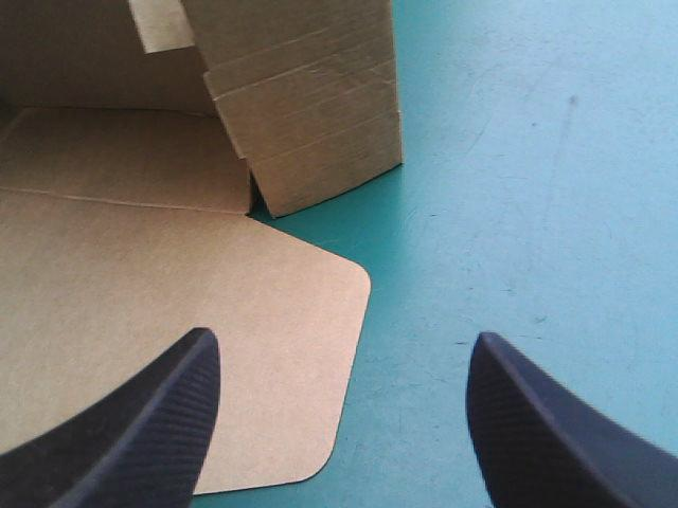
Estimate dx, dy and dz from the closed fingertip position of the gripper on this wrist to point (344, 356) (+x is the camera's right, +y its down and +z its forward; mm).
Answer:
(3, 37, 163)

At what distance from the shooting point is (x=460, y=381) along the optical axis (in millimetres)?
267

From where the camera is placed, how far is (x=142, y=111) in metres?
0.451

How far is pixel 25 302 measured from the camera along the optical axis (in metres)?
0.342

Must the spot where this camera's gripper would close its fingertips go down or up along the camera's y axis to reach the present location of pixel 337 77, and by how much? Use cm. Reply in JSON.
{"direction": "up", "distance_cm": 11.6}

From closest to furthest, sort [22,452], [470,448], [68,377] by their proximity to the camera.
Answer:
[22,452] → [470,448] → [68,377]

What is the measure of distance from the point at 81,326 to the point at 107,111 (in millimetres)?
215

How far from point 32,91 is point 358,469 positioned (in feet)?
1.320

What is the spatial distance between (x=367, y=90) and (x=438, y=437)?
0.625 feet

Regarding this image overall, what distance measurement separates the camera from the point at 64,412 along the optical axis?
29.0cm

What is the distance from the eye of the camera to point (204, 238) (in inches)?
13.90

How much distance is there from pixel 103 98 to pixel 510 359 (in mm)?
423

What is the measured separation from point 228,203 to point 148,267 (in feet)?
0.223

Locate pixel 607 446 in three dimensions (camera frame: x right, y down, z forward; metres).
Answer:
(0.039, 0.031, 0.075)

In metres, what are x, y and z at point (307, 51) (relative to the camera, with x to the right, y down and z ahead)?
(-0.015, -0.092, 0.270)

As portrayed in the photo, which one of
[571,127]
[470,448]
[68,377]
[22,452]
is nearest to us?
[22,452]

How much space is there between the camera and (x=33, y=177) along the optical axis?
42.0 cm

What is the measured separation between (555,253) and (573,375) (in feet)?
0.243

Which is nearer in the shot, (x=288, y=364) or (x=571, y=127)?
(x=288, y=364)

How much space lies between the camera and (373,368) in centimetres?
27.8

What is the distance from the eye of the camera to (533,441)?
8.7 cm

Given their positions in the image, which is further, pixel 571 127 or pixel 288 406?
pixel 571 127

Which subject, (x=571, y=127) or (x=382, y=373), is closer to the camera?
(x=382, y=373)

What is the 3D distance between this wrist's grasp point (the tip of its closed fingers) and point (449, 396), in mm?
160

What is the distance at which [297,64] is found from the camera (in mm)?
274

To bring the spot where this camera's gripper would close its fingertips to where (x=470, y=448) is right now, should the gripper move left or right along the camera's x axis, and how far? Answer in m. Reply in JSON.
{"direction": "right", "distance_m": 0.061}

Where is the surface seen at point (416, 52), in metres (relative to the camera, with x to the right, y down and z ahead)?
(0.068, -0.151, 0.448)
